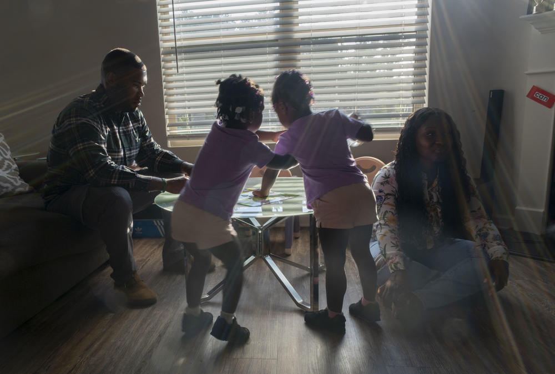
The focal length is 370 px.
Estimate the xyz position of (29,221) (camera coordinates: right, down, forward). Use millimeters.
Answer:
(-1124, 154, 1690)

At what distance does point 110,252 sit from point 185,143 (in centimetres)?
161

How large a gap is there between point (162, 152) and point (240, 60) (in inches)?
50.1

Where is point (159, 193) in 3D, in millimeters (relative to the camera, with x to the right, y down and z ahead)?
(-717, 39, 2260)

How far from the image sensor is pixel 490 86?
2963 millimetres

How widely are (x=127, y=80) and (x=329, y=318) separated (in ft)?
4.80

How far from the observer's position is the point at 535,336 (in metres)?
1.50

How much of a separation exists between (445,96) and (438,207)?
1.53 meters

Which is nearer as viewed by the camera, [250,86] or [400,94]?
[250,86]

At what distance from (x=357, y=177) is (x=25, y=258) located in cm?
140

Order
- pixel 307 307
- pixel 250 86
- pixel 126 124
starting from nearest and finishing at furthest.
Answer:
pixel 250 86
pixel 307 307
pixel 126 124

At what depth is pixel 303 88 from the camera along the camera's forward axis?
146 centimetres

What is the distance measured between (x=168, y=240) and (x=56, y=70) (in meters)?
1.99

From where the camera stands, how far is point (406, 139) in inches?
68.2

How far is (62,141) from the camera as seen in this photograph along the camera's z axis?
1845 millimetres

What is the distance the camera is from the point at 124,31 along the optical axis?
3031mm

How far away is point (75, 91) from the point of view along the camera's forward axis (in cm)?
315

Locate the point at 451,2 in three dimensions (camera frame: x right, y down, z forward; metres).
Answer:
(1.31, -1.39, 2.82)

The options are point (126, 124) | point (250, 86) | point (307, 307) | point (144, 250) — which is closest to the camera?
point (250, 86)

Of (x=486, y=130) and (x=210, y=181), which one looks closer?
(x=210, y=181)

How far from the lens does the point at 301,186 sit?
212 centimetres

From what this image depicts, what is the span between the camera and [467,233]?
181 cm

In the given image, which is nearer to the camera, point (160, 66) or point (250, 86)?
point (250, 86)
